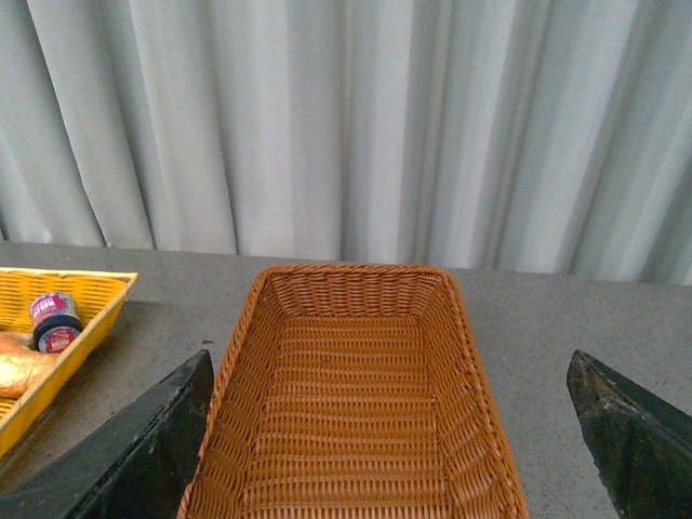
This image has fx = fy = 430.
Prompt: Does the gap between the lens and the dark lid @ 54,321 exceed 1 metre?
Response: no

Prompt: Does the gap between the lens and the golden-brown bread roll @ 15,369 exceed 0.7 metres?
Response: no

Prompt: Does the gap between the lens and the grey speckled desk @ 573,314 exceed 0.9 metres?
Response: no

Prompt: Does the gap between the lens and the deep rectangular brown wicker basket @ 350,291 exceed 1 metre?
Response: no

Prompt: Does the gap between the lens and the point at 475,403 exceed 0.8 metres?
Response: no

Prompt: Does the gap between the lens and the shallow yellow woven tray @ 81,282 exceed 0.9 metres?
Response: no

